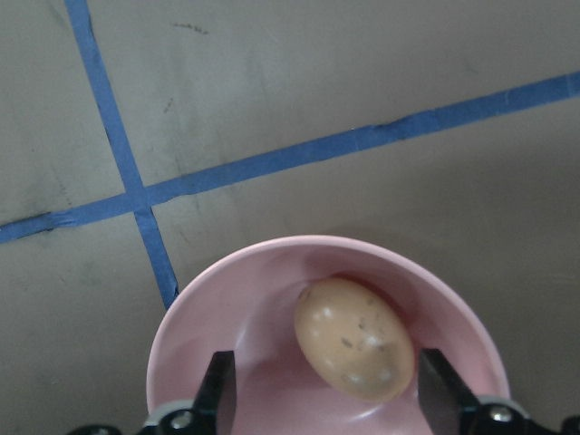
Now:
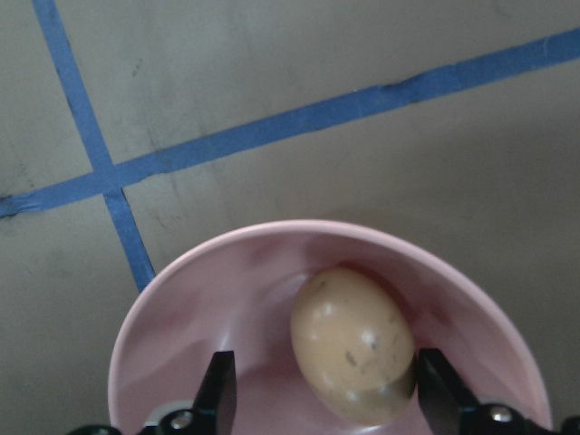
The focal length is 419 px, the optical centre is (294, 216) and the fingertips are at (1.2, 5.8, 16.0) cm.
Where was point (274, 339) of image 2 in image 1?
[281, 337]
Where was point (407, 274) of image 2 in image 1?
[396, 280]
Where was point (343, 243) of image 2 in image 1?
[342, 254]
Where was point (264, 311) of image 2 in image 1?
[273, 314]
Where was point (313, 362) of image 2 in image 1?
[317, 354]
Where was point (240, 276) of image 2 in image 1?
[253, 285]
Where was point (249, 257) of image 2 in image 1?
[261, 268]
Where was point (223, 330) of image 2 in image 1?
[238, 332]
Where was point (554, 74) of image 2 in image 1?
[514, 119]
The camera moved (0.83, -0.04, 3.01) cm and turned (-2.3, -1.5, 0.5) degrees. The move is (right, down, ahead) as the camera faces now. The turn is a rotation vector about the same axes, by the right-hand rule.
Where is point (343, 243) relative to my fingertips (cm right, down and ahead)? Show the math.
Match in image 1: (342, 254)
Lens distortion: small, but there's too little parallax to triangulate reliably
Depth by eye ≈ 14.8 cm
Right of the camera = (x − centre x) × depth / focal length = (343 − 294) × 14.8 / 419 = 1.7 cm
Down from the camera = (y − centre y) × depth / focal length = (243 − 216) × 14.8 / 419 = 1.0 cm
Offset = (right, down, depth) − fingertips = (1.7, 1.0, 14.8) − (1.2, 5.8, 16.0) = (0.5, -4.8, -1.2) cm
If I closed now, would that point be between the fingertips? no
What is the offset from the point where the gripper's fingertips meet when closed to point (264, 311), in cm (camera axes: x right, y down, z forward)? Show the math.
Match in image 1: (273, 314)
Lens distortion: small
With the camera's turn undone = (273, 314) rotated by (2.3, 1.5, -0.5) degrees = (285, 296)
Disparity in x = 285 − 264 = 21 px
Pixels from centre = 285 − 294 = -9 px
Depth = (focal length × move right − pixels from centre × move ahead) / disparity = (419 × 0.83 − (-9) × 3.01) / 21 = (347.77 − (-27.09)) / 21 = 374.86 / 21 = 17.9 cm
Right of the camera = (x − centre x) × depth / focal length = (264 − 294) × 17.9 / 419 = -1.3 cm
Down from the camera = (y − centre y) × depth / focal length = (311 − 216) × 17.9 / 419 = 4.1 cm
Offset = (right, down, depth) − fingertips = (-1.3, 4.1, 17.9) − (1.2, 5.8, 16.0) = (-2.5, -1.7, 1.9) cm
If I closed now, would that point be between the fingertips? no
